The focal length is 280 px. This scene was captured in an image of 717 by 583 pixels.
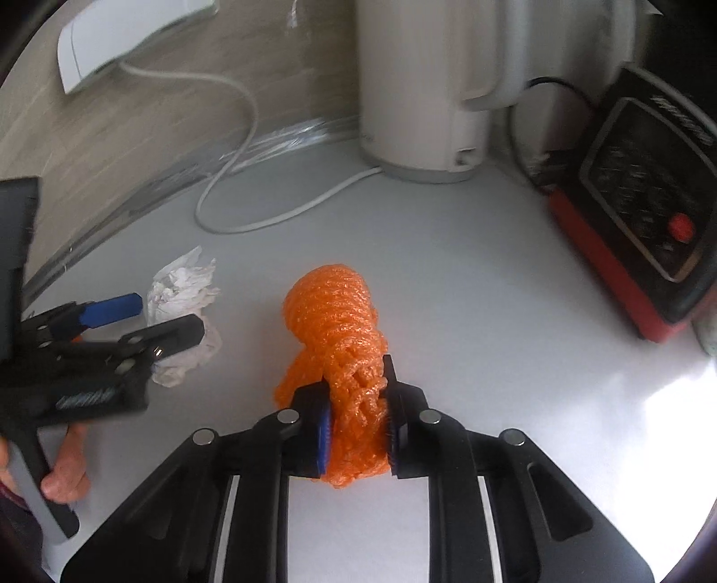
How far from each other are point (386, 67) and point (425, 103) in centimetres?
4.9

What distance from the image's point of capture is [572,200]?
0.18m

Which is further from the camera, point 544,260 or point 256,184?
point 256,184

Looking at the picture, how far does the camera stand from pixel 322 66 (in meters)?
0.25

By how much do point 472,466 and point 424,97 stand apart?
0.25 metres

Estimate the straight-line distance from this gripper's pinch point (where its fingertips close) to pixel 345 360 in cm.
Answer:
3.4

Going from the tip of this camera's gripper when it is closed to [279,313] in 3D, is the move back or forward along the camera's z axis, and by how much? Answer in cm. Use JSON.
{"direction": "forward", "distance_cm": 5.6}

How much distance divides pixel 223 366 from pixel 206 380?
16mm

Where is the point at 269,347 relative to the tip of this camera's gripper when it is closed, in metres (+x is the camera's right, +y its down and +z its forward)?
(-0.058, -0.002, 0.042)

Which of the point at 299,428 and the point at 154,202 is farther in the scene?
the point at 154,202

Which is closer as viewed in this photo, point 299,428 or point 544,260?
point 299,428

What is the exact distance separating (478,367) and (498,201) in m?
0.17

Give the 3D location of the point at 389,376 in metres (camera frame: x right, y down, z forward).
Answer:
(0.012, 0.031, 0.102)

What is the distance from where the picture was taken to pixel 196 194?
0.960 ft

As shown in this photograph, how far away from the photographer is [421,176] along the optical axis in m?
0.25

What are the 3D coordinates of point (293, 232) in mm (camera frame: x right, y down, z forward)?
(-55, -54, 229)

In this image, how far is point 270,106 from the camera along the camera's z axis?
275 millimetres

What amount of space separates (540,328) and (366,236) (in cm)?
15.1

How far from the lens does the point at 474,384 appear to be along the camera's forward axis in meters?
0.15

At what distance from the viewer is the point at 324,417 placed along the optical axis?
0.08 metres

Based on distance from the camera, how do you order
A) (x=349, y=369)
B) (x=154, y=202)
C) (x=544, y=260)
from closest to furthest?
(x=349, y=369), (x=544, y=260), (x=154, y=202)

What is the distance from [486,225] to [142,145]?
41.1 cm

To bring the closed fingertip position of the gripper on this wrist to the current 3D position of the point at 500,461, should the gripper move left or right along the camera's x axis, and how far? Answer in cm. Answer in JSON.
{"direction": "right", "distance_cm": 3.9}

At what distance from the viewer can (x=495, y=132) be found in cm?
23.8

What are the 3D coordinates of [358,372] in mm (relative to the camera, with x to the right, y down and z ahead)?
(0, 27, 96)

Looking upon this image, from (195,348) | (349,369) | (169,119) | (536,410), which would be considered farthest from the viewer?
(169,119)

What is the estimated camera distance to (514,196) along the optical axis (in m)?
0.24
